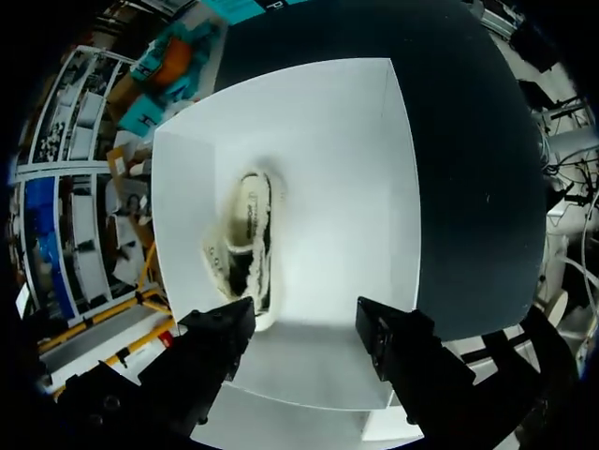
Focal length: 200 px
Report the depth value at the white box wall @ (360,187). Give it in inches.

10.5

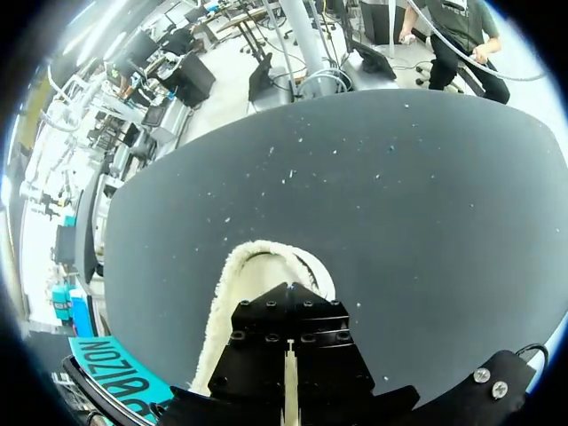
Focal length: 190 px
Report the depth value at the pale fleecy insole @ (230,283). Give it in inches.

4.4

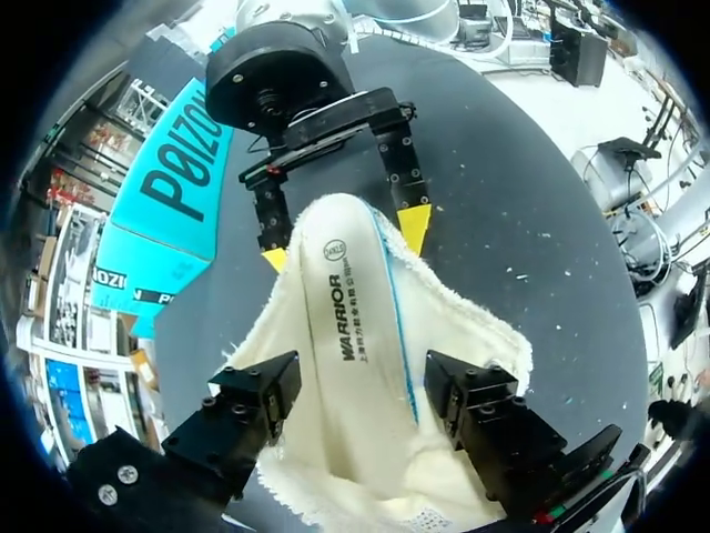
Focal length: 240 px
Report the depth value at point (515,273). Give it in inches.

5.1

